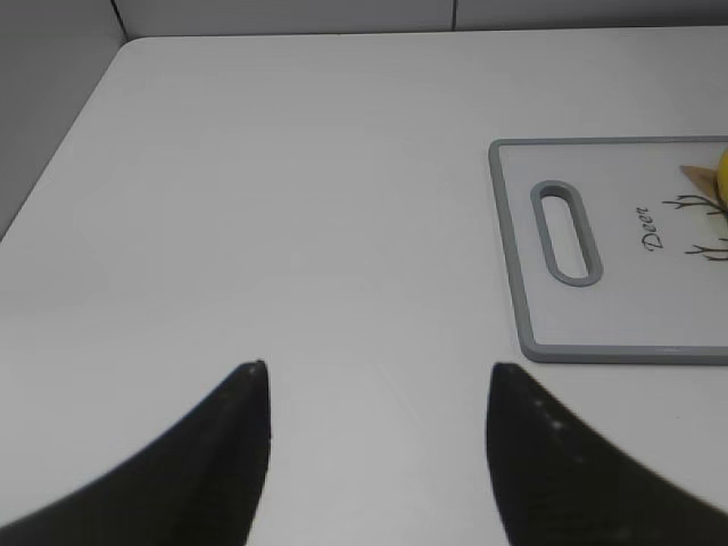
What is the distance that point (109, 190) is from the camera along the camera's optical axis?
0.51 m

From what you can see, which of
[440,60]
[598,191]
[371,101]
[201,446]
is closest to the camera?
[201,446]

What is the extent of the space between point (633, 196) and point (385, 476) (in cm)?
30.9

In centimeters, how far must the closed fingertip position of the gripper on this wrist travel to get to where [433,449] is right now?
24.6

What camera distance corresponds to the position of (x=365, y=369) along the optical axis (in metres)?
0.38

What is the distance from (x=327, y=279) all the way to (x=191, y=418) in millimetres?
343

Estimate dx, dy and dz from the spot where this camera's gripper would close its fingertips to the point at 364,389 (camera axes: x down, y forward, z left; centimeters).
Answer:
(5.8, 25.4, 0.4)

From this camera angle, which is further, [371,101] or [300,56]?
[300,56]

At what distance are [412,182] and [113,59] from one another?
40.5 cm

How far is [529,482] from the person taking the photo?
0.302 ft

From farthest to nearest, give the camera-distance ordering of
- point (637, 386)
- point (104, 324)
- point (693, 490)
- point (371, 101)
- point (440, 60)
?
point (440, 60) > point (371, 101) > point (104, 324) > point (637, 386) > point (693, 490)

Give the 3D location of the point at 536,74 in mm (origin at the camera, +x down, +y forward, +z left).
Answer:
(-193, 599, -181)

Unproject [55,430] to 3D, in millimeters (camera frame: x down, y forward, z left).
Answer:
(114, 366, 202)

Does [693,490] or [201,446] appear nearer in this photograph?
[201,446]

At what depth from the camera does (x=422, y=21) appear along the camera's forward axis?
2.181ft

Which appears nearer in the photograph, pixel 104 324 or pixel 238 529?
pixel 238 529

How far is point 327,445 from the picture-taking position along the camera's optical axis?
0.35m

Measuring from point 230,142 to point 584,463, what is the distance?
518 mm

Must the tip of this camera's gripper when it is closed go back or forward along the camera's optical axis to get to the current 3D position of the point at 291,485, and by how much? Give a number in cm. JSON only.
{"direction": "forward", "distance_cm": 21.6}

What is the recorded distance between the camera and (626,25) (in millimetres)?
666

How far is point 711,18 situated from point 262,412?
757 mm

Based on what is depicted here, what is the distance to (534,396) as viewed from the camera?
0.10 metres

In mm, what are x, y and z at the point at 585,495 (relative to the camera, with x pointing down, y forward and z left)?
(30, 71, -27)

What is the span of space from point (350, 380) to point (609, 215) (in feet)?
0.82

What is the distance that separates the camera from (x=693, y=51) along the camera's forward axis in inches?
24.10

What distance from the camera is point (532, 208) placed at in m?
0.47

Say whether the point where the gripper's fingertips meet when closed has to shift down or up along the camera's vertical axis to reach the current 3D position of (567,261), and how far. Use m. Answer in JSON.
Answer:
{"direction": "up", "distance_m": 0.028}
